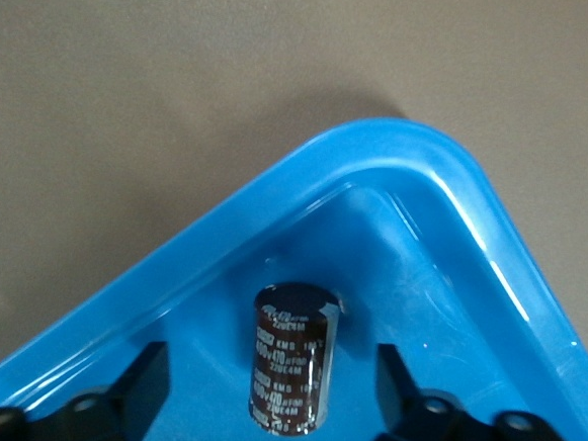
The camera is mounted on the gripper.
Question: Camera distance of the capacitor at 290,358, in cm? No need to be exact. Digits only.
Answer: 13

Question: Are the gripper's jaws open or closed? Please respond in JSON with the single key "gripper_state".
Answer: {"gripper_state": "open"}

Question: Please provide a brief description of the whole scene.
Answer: A glossy blue tray with a rounded corner rests on a plain beige-brown surface. Inside the tray is a dark brown cylindrical capacitor with pale lettering. Two black gripper fingers are visible at the lower edge of the picture, one on either side of the capacitor.

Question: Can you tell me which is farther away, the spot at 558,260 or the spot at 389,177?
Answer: spot at 558,260

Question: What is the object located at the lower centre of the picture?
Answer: It is a dark brown cylindrical capacitor with pale printed markings.

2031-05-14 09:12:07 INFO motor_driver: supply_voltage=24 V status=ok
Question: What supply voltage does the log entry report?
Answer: The log entry reports a supply voltage of 24 V.

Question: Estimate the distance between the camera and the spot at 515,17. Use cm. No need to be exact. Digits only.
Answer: 13

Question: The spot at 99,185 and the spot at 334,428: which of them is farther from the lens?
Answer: spot at 334,428

